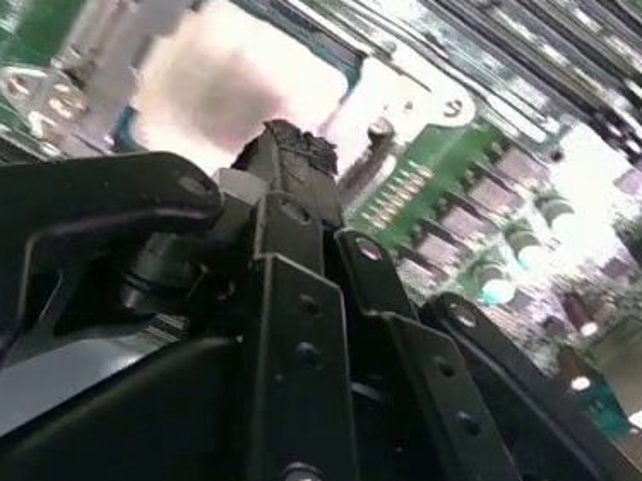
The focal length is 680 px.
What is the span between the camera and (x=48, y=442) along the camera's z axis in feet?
0.20

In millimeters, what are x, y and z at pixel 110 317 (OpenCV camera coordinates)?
(-33, 12, 103)

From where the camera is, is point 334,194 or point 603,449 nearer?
point 603,449

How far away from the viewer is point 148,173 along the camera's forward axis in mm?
104

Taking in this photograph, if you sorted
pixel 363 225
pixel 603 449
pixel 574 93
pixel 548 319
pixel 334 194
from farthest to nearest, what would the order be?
pixel 548 319
pixel 363 225
pixel 574 93
pixel 334 194
pixel 603 449

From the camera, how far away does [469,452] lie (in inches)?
3.21

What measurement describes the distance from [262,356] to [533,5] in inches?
4.63

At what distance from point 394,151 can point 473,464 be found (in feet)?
0.34

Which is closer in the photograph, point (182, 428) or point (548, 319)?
point (182, 428)

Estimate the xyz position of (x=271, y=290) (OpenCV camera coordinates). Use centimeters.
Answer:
(-0.7, 0.6, 9.0)

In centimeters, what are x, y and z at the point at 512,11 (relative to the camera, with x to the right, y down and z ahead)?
(4.4, -5.3, 15.9)

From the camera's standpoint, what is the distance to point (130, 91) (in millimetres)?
157

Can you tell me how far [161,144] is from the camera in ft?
0.54

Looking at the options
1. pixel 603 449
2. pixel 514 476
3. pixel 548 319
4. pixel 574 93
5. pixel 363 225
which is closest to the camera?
pixel 514 476

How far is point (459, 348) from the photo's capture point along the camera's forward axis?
4.46 inches

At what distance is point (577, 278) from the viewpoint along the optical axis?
0.21m

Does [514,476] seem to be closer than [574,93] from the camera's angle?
Yes

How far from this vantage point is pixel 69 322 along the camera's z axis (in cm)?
9.7

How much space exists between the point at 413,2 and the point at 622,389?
0.415 ft

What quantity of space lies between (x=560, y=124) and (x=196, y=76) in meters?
0.09

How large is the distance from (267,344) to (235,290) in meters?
0.02

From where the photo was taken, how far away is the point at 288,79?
15.8 cm
